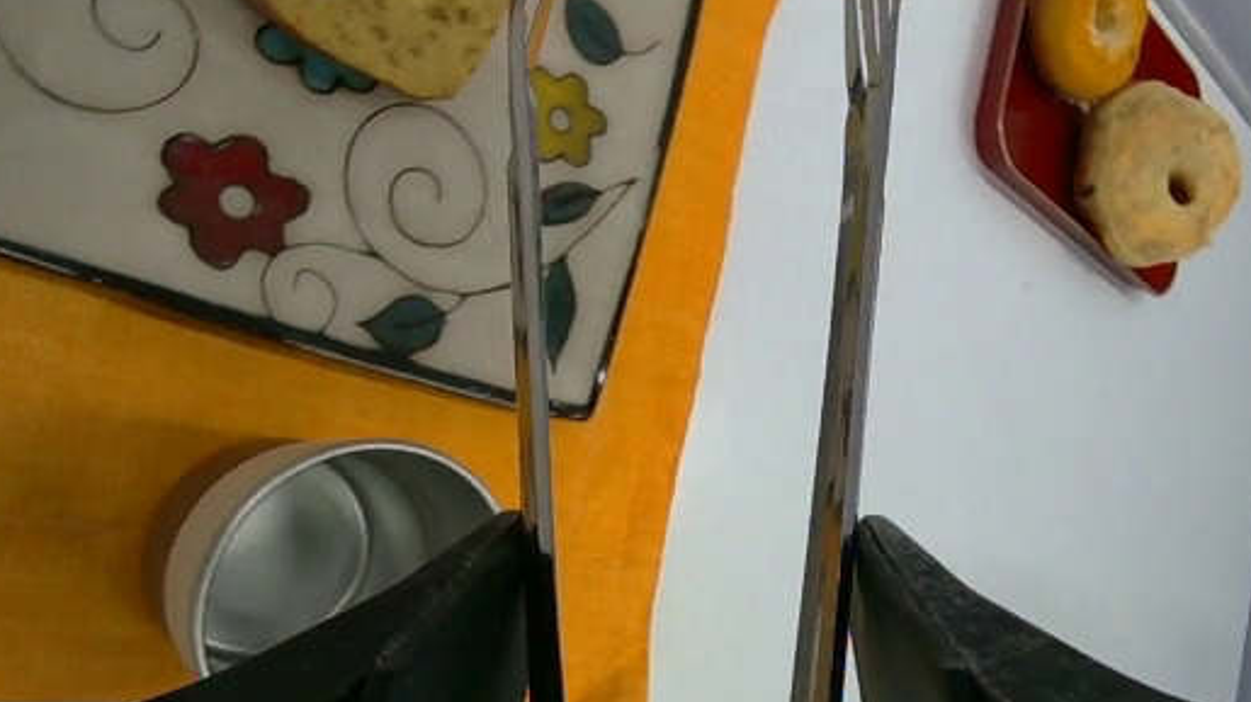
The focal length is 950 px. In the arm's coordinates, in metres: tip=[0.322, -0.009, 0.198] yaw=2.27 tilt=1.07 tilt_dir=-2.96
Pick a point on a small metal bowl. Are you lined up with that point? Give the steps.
Small metal bowl: at (304, 530)
Where the gripper would land if lowered vertically: (383, 468)
Gap right in the image ≈ -0.002 m
Gap up in the image ≈ -0.022 m
Image right, in the arm's axes = (cos(yaw), sin(yaw)) = (cos(2.27), sin(2.27)) = (-0.644, 0.765)
Image up, in the arm's axes = (-sin(yaw), cos(yaw)) = (-0.765, -0.644)
Move = gap right · image right + gap up · image up = -0.002 · (-0.644, 0.765) + (-0.022) · (-0.765, -0.644) = (0.018, 0.013) m
Goal = tip + move = (0.322, -0.009) + (0.018, 0.013) = (0.340, 0.004) m
Distance to move = √(0.018² + 0.013²) = 0.022 m
Lined up (within 0.02 m)? 0.022 ≥ 0.02, so no
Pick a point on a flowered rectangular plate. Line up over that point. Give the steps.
Flowered rectangular plate: at (149, 144)
Where the gripper would land if lowered vertically: (383, 468)
Gap right in the image ≈ -0.042 m
Gap up in the image ≈ 0.085 m
Image right, in the arm's axes = (cos(yaw), sin(yaw)) = (cos(2.27), sin(2.27)) = (-0.644, 0.765)
Image up, in the arm's axes = (-sin(yaw), cos(yaw)) = (-0.765, -0.644)
Move = gap right · image right + gap up · image up = -0.042 · (-0.644, 0.765) + 0.085 · (-0.765, -0.644) = (-0.038, -0.087) m
Goal = tip + move = (0.322, -0.009) + (-0.038, -0.087) = (0.284, -0.096) m
Distance to move = √((-0.038)² + (-0.087)²) = 0.095 m
Lined up already (within 0.02 m)? 0.095 ≥ 0.02, so no
